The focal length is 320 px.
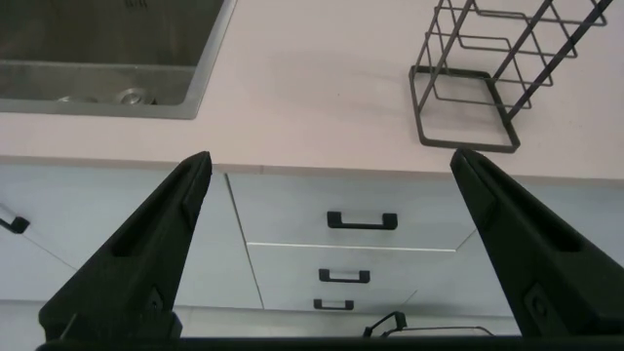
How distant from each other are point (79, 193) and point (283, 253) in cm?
32.9

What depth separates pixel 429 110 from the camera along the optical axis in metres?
0.44

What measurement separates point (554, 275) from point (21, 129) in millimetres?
524

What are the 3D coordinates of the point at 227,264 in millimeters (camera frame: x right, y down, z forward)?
(-168, 170, 637)

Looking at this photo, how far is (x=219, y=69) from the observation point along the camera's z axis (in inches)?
18.38

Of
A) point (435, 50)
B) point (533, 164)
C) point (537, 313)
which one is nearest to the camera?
point (537, 313)

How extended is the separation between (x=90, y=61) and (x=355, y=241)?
0.74 m

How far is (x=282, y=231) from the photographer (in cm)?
51.4

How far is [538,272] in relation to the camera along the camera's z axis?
82mm

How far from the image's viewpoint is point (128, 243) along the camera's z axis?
85 mm

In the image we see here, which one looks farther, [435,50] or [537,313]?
[435,50]

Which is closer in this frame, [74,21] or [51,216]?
[51,216]

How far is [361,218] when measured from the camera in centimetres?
47.2

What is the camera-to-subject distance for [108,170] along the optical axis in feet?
1.24

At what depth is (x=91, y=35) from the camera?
0.70 metres

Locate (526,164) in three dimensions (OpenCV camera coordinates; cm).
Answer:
(25.7, -1.9, 38.0)

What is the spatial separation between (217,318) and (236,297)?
0.14 m

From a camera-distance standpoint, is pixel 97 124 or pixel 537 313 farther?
pixel 97 124

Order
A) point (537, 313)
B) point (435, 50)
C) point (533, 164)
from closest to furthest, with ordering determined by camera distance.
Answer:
point (537, 313) < point (533, 164) < point (435, 50)

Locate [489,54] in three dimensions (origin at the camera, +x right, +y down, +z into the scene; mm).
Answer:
(300, -212, 532)

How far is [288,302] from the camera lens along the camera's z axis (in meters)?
0.84

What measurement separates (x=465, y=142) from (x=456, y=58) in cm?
19.9

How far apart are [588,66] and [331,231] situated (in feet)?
1.68
